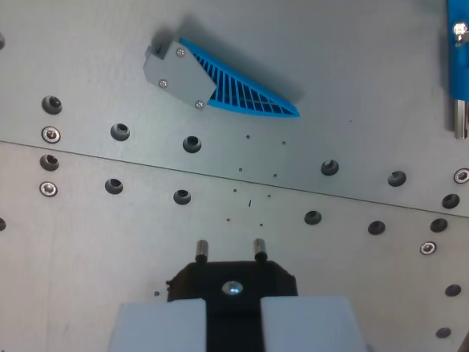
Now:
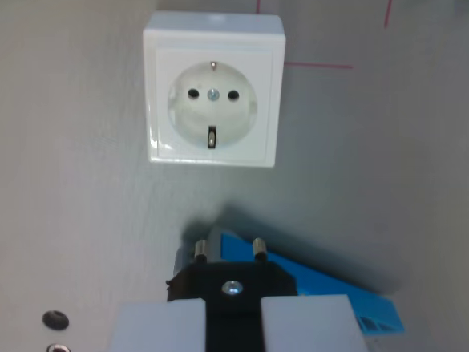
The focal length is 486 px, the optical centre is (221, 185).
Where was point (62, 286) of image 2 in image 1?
[60, 75]
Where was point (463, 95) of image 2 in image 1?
out of view
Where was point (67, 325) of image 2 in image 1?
[60, 110]
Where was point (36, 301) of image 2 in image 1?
[39, 86]
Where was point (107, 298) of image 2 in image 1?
[92, 89]
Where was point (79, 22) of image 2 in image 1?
out of view
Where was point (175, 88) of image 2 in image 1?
out of view
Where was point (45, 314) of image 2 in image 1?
[43, 99]
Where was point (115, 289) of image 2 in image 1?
[99, 81]
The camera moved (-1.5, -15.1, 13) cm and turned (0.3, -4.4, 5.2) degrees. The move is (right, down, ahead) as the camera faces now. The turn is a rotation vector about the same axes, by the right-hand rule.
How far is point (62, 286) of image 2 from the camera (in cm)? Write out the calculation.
Same point in image 1: (60, 75)
Lens distortion: small
With the camera's turn undone = (60, 75) rotated by (-0.3, 4.4, -5.2) degrees = (92, 93)
Disparity in y = 93 - 286 = -193 px
Pixels from centre = 93 - 185 = -92 px
Depth = (focal length · move down - pixels from centre · move ahead) / disparity = (486 · (-15.1) - (-92) · 13) / (-193) = (-7338.6 - (-1196)) / (-193) = -6142.6 / (-193) = 31.8 cm
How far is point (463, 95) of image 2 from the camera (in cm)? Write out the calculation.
Same point in image 1: out of view, so can't triangulate
Estimated depth ≈ 26.0 cm
